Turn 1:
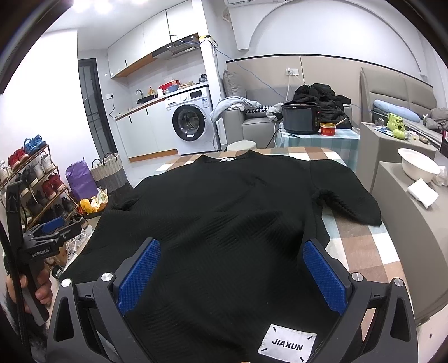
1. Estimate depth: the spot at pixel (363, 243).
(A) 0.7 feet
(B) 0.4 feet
A
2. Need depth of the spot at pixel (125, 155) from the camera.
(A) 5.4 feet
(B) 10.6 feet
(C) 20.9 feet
B
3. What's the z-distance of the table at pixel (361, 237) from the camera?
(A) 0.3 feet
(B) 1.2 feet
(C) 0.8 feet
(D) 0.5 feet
C
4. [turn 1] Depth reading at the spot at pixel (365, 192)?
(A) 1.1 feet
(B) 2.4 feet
A
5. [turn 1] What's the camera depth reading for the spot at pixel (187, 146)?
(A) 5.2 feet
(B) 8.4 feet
B
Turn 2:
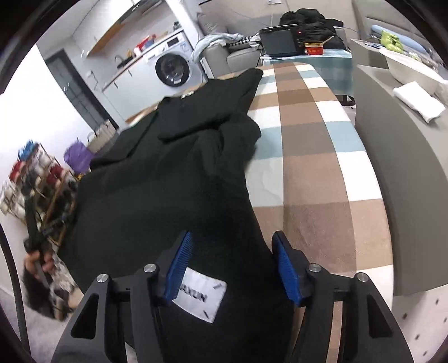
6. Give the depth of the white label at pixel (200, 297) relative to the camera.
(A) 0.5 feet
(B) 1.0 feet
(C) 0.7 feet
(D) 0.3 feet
A
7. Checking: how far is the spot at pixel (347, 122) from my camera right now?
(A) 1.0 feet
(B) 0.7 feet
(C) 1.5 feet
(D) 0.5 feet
B
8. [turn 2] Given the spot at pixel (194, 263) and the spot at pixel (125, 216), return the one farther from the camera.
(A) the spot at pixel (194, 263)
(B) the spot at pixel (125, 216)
B
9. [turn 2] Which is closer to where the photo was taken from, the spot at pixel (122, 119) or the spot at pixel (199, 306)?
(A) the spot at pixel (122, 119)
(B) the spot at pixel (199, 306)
B
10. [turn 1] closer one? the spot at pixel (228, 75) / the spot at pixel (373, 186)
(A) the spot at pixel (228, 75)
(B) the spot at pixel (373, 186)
B
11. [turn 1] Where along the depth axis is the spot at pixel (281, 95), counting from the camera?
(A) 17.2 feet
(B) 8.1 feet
B
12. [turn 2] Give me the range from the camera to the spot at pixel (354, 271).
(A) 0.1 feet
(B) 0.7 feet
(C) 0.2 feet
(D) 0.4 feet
D
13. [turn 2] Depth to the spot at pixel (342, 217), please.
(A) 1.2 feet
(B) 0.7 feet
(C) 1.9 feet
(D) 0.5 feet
D
